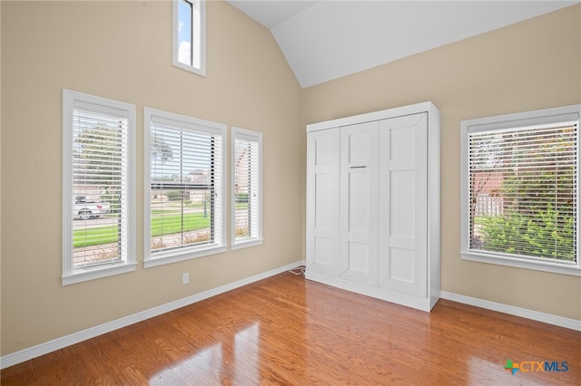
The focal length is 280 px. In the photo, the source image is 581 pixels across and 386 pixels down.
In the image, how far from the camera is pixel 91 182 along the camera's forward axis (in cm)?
258

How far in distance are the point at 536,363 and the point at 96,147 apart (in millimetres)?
4078

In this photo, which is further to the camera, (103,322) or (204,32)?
(204,32)

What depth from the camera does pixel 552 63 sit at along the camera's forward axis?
2797mm

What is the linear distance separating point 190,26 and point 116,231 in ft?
8.23

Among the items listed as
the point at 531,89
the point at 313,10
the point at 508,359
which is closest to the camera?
the point at 508,359

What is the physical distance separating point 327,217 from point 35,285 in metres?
3.11

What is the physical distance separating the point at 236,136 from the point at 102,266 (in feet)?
7.00

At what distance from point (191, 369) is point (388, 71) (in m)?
4.05

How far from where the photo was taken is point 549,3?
2.75 metres

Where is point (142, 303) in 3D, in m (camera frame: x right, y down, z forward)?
(-1.50, 1.13, 2.89)

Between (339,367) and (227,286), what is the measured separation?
1975mm

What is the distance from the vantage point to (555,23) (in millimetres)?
2781

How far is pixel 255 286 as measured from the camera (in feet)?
12.7

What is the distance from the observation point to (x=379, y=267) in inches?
135

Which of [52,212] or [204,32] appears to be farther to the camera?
[204,32]

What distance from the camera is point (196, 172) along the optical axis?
340cm

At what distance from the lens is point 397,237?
3.30m

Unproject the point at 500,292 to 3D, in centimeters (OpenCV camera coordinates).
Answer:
(227, 108, 307)

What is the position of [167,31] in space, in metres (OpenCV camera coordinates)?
(-1.33, -1.75, 3.06)

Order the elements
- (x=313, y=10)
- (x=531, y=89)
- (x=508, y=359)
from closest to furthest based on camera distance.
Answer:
(x=508, y=359) < (x=531, y=89) < (x=313, y=10)

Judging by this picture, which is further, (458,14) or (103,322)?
(458,14)

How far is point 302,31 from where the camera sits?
4.12m
